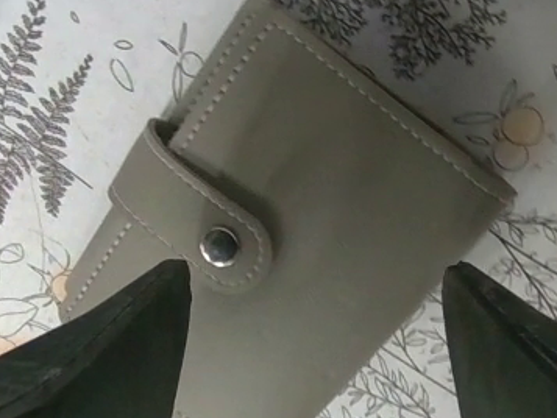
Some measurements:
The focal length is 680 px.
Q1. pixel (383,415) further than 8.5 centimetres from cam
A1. yes

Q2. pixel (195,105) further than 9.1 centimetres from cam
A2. yes

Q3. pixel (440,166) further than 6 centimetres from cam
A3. yes

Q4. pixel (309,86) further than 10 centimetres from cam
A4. yes

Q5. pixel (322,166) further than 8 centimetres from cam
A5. yes

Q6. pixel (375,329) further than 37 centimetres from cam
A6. no

